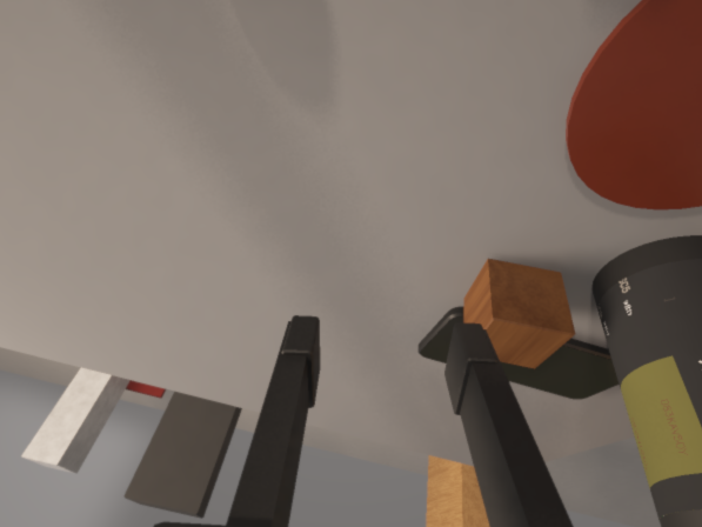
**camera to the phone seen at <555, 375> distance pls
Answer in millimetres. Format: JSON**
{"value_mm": 287}

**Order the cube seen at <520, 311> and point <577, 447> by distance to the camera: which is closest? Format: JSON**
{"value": "cube seen at <520, 311>"}

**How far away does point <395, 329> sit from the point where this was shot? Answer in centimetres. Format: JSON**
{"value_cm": 29.2}

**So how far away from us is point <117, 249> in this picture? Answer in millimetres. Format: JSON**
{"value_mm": 274}

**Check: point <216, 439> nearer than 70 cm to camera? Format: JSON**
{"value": false}

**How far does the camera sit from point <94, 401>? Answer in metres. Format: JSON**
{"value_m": 2.159}

